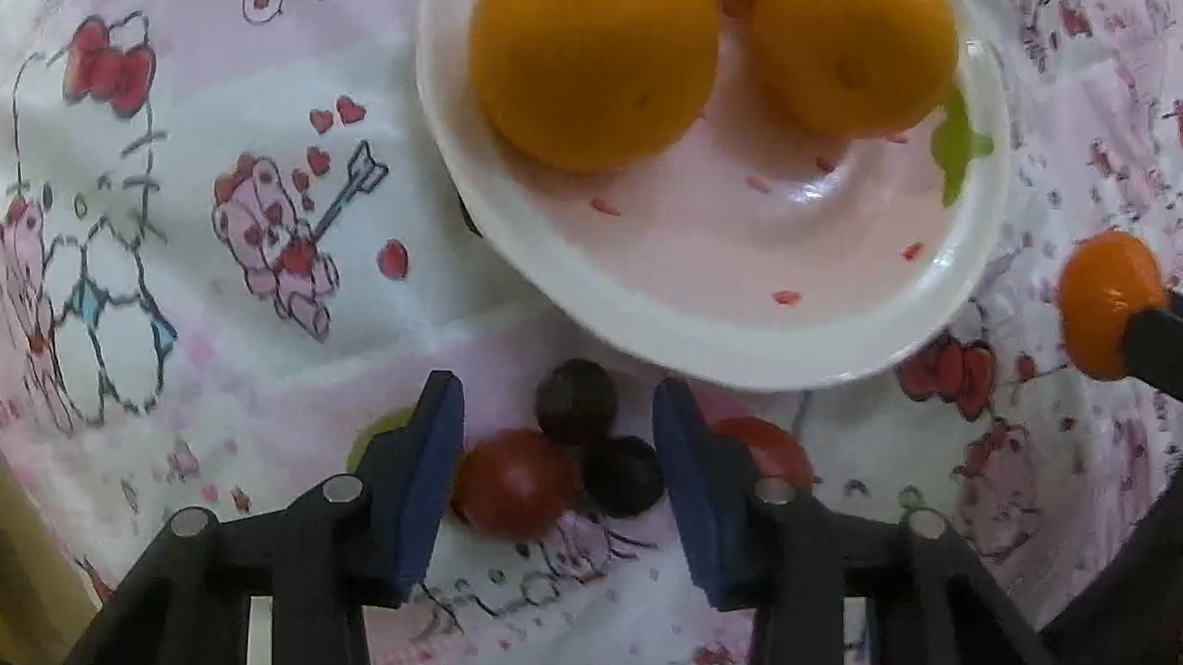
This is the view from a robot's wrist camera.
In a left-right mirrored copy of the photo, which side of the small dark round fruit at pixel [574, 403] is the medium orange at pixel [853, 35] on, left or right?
left
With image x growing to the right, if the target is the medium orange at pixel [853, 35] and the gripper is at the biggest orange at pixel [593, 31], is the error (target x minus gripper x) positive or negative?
positive
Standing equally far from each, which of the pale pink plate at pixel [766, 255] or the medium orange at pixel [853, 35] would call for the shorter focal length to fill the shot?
the pale pink plate
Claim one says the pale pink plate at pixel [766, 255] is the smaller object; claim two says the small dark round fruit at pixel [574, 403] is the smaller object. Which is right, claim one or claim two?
claim two
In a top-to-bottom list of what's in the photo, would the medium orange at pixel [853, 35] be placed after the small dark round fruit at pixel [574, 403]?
no
